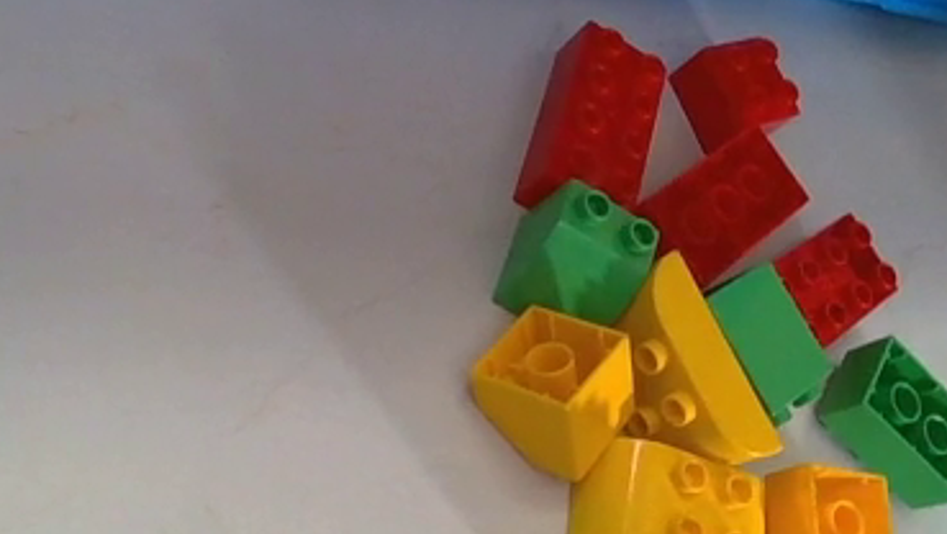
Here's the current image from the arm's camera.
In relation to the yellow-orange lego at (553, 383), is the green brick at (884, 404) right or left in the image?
right
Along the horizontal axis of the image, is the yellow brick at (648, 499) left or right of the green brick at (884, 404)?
left
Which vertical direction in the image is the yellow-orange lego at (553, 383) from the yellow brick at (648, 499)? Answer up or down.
up
